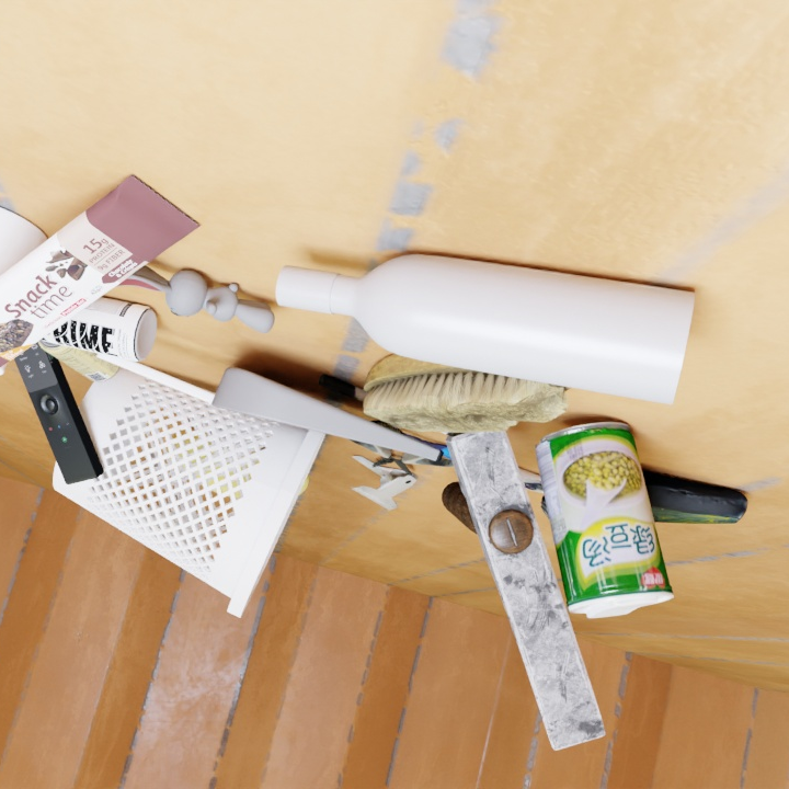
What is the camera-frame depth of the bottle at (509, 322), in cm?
48.8
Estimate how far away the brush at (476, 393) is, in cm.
63.8
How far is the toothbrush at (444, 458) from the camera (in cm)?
88.8
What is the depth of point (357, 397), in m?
0.792
